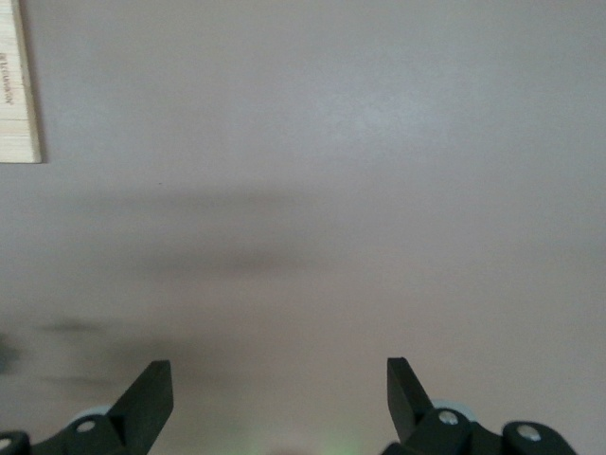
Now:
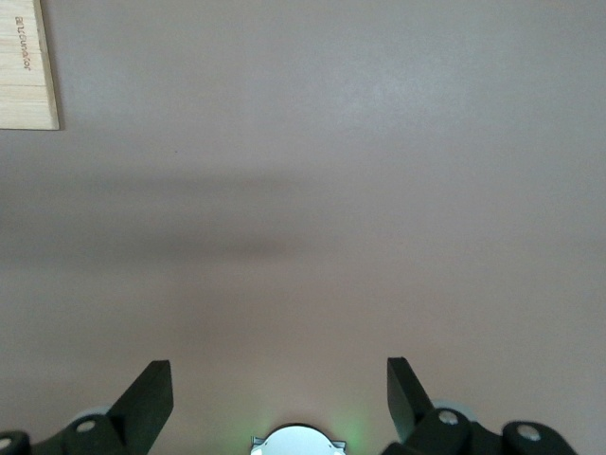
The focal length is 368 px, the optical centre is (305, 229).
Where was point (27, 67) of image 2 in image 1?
[9, 102]
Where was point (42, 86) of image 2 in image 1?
[24, 120]
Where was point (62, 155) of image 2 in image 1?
[44, 188]
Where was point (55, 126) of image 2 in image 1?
[37, 159]
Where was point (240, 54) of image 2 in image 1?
[223, 87]
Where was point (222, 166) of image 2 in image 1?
[207, 196]
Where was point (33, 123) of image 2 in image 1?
[14, 157]
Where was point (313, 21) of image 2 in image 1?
[295, 54]
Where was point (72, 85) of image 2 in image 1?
[55, 119]
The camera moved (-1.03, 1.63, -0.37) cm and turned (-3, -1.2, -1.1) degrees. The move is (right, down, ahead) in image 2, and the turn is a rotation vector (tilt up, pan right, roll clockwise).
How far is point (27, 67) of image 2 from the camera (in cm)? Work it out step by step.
Same point in image 1: (9, 102)
Lens distortion: small
With the camera's turn undone = (9, 102) rotated by (3, 1.2, 1.1) degrees = (18, 77)
Shift in y = 77 - 67 = 10 px
Pixels from centre = 77 - 229 = -152 px
Depth = (focal length · move down - pixels from centre · move ahead) / shift = (368 · 1.63 - (-152) · (-0.37)) / 10 = (599.84 - 56.24) / 10 = 543.6 / 10 = 54.4 cm
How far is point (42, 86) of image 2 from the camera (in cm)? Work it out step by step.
Same point in image 1: (24, 120)
Lens distortion: small
With the camera's turn undone = (24, 120) rotated by (3, 1.2, 1.1) degrees = (34, 95)
Shift in y = 95 - 86 = 9 px, too small to triangulate
Depth by eye ≈ 55.0 cm
